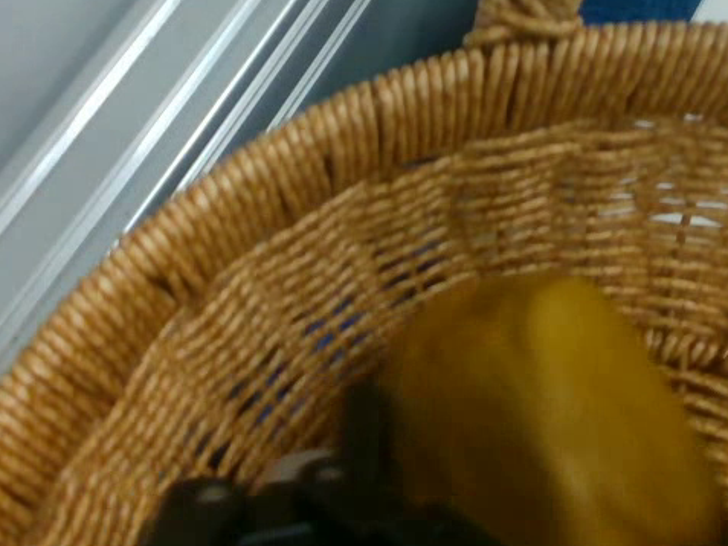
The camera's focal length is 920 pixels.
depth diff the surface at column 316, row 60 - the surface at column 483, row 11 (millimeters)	213
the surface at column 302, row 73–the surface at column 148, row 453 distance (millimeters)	228
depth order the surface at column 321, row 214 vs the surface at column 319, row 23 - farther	surface at column 319, row 23
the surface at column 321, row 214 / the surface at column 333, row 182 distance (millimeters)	8
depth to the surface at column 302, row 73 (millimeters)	388
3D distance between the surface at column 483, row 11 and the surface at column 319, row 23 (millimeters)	217
